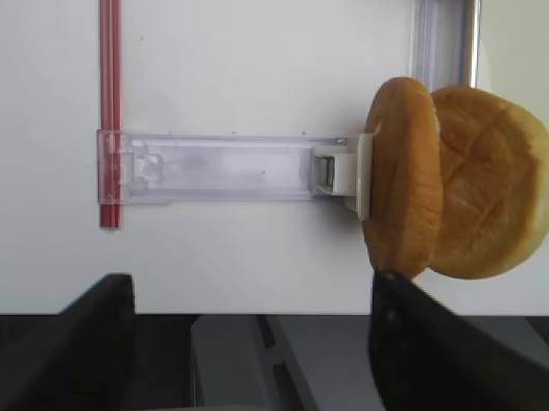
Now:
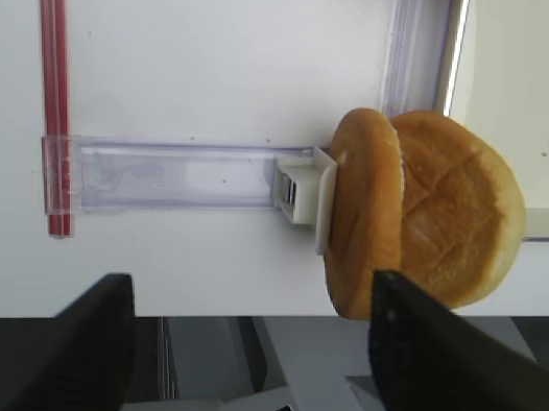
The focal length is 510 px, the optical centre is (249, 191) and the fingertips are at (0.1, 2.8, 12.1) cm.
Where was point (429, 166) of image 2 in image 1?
[461, 132]
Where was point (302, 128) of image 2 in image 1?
[335, 123]
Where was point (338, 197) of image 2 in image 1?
[376, 164]
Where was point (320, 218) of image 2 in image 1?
[360, 182]
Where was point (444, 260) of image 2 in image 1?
[486, 220]
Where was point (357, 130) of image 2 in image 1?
[389, 93]
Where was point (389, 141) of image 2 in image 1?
[421, 92]
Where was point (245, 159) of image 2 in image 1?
[284, 149]
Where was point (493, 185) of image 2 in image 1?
[525, 134]
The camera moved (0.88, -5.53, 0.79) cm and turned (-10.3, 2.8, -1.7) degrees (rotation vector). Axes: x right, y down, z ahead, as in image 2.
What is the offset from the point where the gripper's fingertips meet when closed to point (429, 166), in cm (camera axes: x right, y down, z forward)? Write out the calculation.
Same point in image 1: (461, 132)
Lens distortion: small
Corrected for the turn = (461, 132) rotated by (10.3, -2.8, 1.7) degrees = (442, 44)
Shift in y = 44 − 166 = -122 px
Pixels from centre = 44 − 191 = -147 px
Depth = (focal length × move down − pixels from centre × move ahead) / shift = (510 × (-5.53) − (-147) × 0.79) / (-122) = (-2820.3 − (-116.13)) / (-122) = -2704.17 / (-122) = 22.2 cm
Right of the camera = (x − centre x) × depth / focal length = (429 − 249) × 22.2 / 510 = 7.8 cm
Down from the camera = (y − centre y) × depth / focal length = (166 − 191) × 22.2 / 510 = -1.1 cm
From the fingertips = (right, down, depth) − fingertips = (7.8, -1.1, 22.2) − (0.1, 2.8, 12.1) = (7.7, -3.9, 10.1) cm
Between the fingers? no
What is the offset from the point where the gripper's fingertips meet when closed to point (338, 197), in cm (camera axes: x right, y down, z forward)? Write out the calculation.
Same point in image 1: (376, 164)
Lens distortion: small
Corrected for the turn = (376, 164) rotated by (10.3, -2.8, 1.7) degrees = (355, 75)
Shift in y = 75 − 197 = -122 px
Pixels from centre = 75 − 191 = -116 px
Depth = (focal length × move down − pixels from centre × move ahead) / shift = (510 × (-5.53) − (-116) × 0.79) / (-122) = (-2820.3 − (-91.64)) / (-122) = -2728.66 / (-122) = 22.4 cm
Right of the camera = (x − centre x) × depth / focal length = (338 − 249) × 22.4 / 510 = 3.9 cm
Down from the camera = (y − centre y) × depth / focal length = (197 − 191) × 22.4 / 510 = 0.3 cm
From the fingertips = (right, down, depth) − fingertips = (3.9, 0.3, 22.4) − (0.1, 2.8, 12.1) = (3.8, -2.5, 10.3) cm
Between the fingers? no
